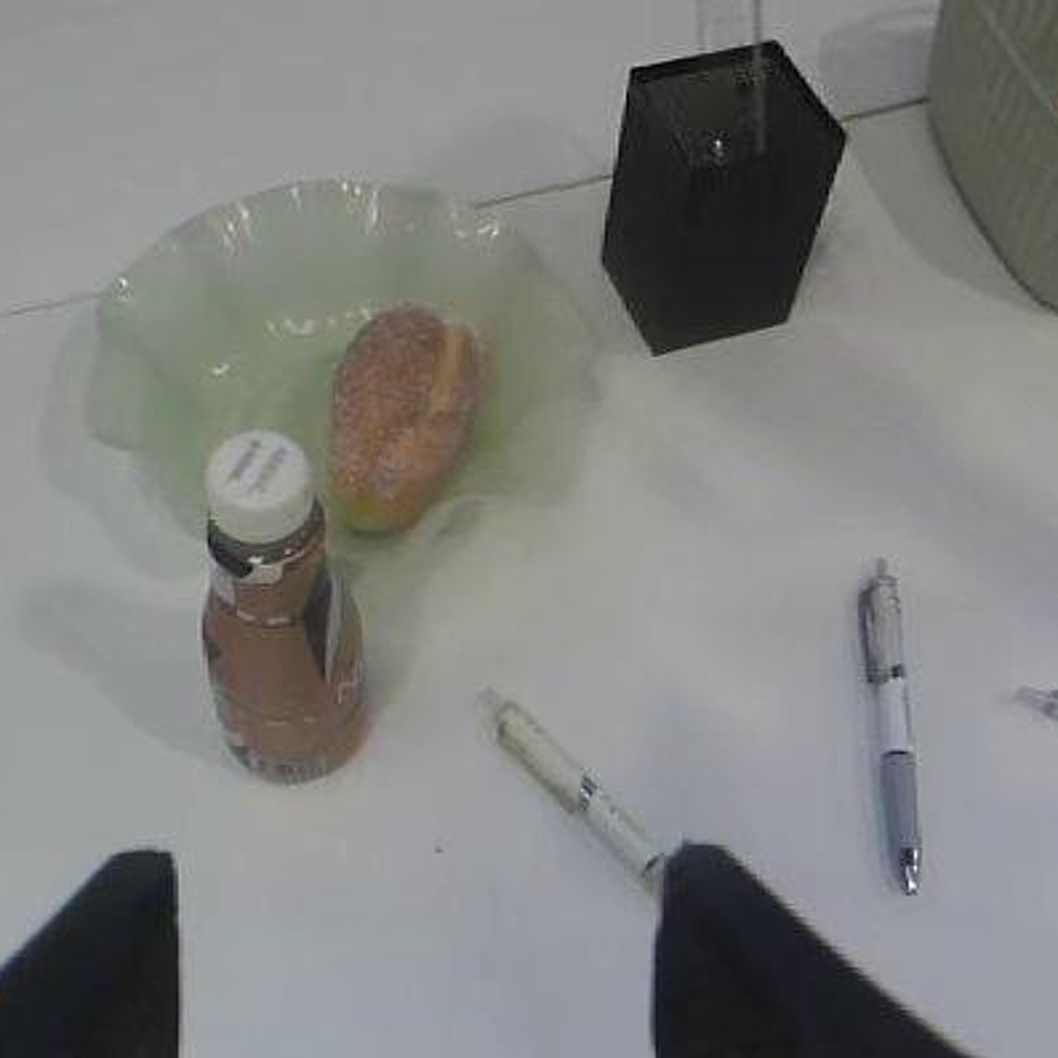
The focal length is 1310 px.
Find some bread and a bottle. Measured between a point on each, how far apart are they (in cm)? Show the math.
Bread: at (409, 379), depth ≈ 54.6 cm
Bottle: at (278, 627), depth ≈ 42.8 cm
Difference across the image ≈ 11.0 cm
Depth difference = 54.6 - 42.8 = 11.8 cm
Total distance = √(difference across the image² + depth difference²) = √(11.0² + 11.8²) = 16.1 cm
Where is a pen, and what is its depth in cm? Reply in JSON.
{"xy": [883, 627], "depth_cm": 53.6}
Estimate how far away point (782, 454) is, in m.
0.599
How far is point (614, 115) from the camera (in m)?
0.730
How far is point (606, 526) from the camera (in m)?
0.579
